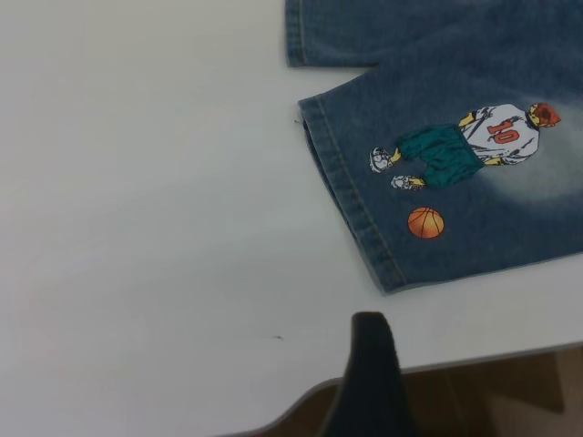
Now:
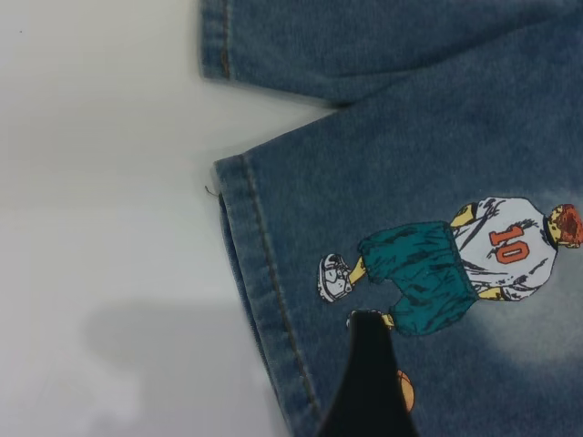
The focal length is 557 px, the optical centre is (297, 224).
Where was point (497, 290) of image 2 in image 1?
[498, 159]
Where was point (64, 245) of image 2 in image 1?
[211, 157]
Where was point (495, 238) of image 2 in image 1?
[491, 129]
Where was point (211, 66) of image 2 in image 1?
[293, 57]
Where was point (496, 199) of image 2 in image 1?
[489, 107]
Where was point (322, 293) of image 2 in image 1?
[373, 169]
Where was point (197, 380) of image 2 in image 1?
[295, 222]
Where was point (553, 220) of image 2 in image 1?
[532, 113]
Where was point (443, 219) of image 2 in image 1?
[452, 123]
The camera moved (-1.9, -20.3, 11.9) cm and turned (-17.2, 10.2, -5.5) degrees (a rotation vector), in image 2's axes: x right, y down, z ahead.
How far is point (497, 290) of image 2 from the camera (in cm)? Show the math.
Same point in image 1: (498, 159)
Lens distortion: small
With the camera's turn undone = (498, 159) rotated by (17.2, -10.2, 5.5) degrees = (416, 2)
Shift in y = 2 - 290 = -288 px
Pixels from centre = 2 - 224 = -222 px
Depth = (focal length * move down - pixels from centre * move ahead) / shift = (557 * (-20.3) - (-222) * 11.9) / (-288) = (-11307.1 - (-2641.8)) / (-288) = -8665.3 / (-288) = 30.1 cm
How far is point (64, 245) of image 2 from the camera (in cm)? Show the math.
Same point in image 1: (211, 157)
Lens distortion: small
With the camera's turn undone = (211, 157) rotated by (17.2, -10.2, 5.5) degrees = (108, -47)
Shift in y = -47 - 245 = -292 px
Pixels from centre = -47 - 224 = -271 px
Depth = (focal length * move down - pixels from centre * move ahead) / shift = (557 * (-20.3) - (-271) * 11.9) / (-292) = (-11307.1 - (-3224.9)) / (-292) = -8082.2 / (-292) = 27.7 cm
